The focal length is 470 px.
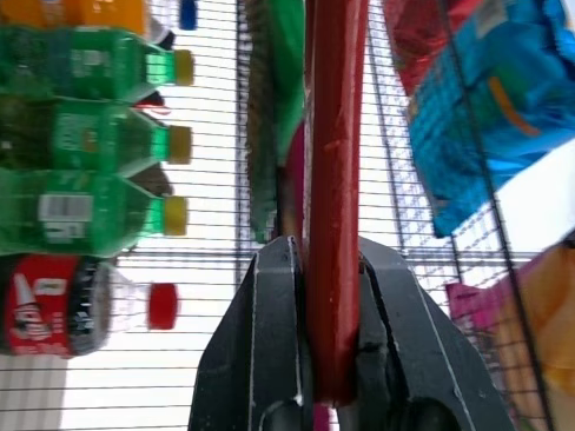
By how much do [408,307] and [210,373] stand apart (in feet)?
0.100

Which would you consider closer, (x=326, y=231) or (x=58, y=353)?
(x=326, y=231)

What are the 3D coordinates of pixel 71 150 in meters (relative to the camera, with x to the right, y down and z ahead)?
(-0.150, -0.046, 0.315)

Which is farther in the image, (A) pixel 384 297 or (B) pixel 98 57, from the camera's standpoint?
(B) pixel 98 57

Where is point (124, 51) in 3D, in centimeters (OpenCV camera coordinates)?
(-11.9, -12.0, 33.2)

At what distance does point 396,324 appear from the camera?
0.067 m

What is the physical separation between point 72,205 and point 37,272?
0.052 meters

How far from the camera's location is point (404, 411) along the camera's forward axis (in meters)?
0.059

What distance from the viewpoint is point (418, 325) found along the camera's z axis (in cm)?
6.8

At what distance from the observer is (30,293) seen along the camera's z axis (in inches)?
9.74

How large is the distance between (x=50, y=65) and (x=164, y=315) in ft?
0.666

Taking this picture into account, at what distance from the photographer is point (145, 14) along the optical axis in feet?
1.253

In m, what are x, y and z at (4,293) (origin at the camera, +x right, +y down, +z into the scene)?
(-0.154, 0.043, 0.246)

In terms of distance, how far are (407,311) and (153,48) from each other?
0.329 m

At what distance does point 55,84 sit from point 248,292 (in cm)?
32.3

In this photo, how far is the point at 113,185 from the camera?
1.014 ft

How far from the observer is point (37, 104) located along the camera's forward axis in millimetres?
322

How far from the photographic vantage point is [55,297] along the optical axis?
24.9 cm

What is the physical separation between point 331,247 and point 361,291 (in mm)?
15

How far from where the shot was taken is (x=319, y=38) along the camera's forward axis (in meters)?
0.061
